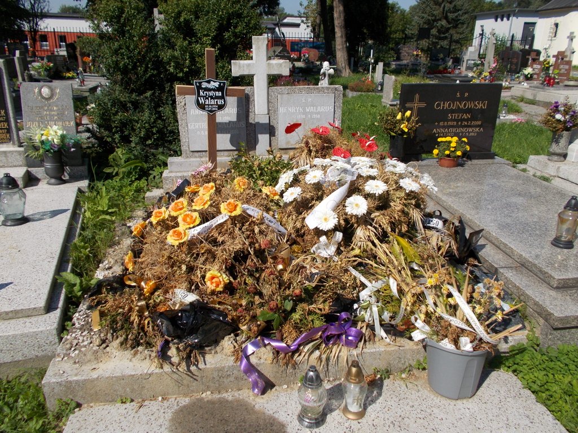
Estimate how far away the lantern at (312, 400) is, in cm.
172.3
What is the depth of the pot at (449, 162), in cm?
393.7
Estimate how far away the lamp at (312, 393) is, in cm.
172.3
